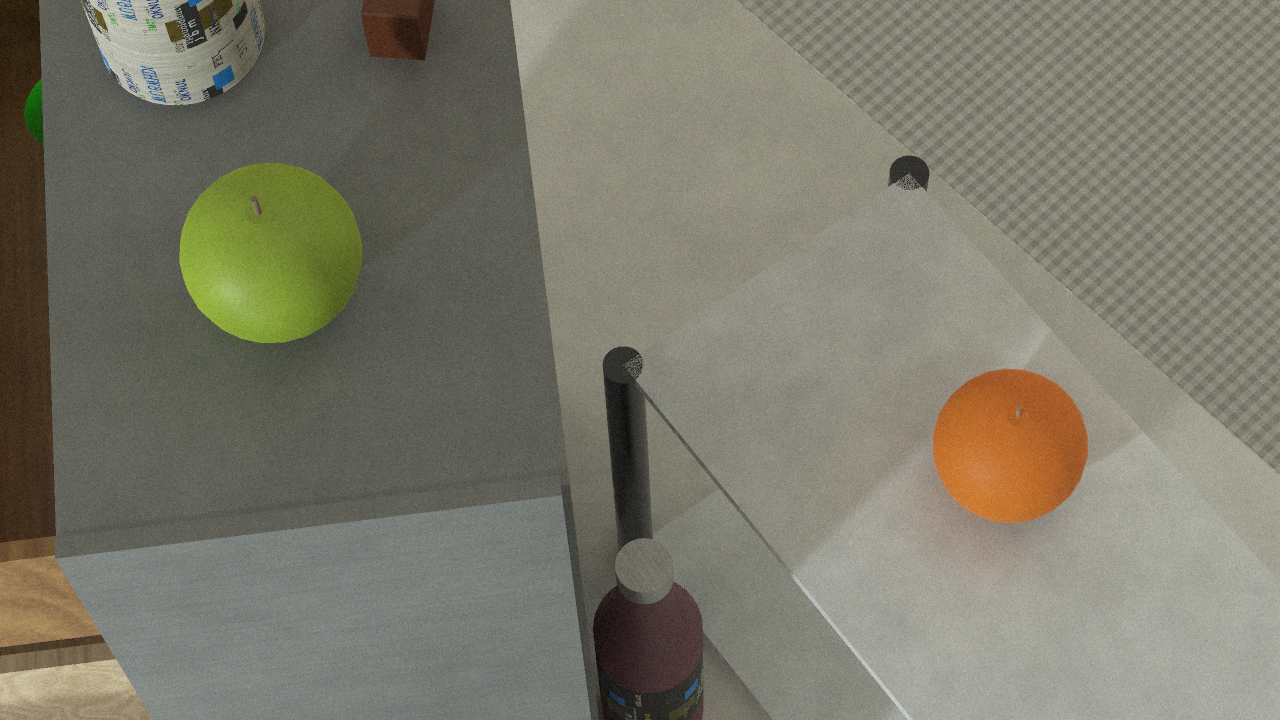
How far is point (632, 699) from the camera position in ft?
4.83

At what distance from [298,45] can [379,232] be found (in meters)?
0.09

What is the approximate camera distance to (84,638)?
121.3 cm

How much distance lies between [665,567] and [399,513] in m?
0.40

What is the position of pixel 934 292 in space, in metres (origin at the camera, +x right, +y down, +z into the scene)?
(0.155, -0.035, 1.397)

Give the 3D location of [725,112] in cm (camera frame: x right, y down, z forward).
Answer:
(5.6, -16.3, 175.1)

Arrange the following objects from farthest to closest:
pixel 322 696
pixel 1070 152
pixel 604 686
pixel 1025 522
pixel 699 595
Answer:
pixel 1070 152, pixel 699 595, pixel 604 686, pixel 1025 522, pixel 322 696

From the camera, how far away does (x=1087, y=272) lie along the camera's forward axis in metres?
2.40

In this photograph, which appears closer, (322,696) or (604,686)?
(322,696)

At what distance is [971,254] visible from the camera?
1.41 m

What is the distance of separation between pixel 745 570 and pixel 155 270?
64.8 centimetres

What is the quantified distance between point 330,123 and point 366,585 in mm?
183

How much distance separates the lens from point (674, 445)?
1.65 metres

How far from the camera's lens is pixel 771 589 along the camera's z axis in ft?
5.24

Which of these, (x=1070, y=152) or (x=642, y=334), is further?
(x=1070, y=152)

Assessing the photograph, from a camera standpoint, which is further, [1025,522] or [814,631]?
[814,631]

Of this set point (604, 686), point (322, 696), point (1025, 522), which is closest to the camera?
point (322, 696)

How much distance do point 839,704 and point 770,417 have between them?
0.27m

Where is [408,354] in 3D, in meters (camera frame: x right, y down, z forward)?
(-0.088, -0.002, 1.010)

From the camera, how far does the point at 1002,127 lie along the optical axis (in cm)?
247.3

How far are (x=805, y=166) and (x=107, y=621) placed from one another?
79.5 centimetres

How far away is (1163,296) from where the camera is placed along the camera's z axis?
239.3 centimetres

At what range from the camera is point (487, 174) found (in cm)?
104.4
